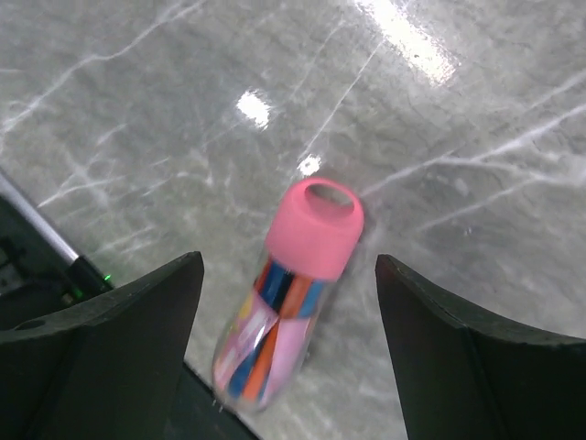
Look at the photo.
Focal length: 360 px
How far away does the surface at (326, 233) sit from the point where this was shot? Maybe 16.2cm.
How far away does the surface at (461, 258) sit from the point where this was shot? Maybe 18.6cm.
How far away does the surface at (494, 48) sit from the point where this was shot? Maybe 15.8cm.
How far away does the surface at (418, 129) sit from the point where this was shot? Maybe 17.6cm.
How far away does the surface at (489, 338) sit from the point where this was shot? Maybe 6.6cm.
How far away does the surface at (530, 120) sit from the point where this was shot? Maybe 16.1cm.
